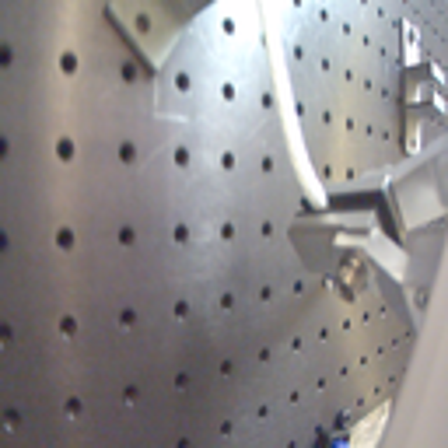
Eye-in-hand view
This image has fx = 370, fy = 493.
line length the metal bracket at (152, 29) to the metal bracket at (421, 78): 0.228 meters.
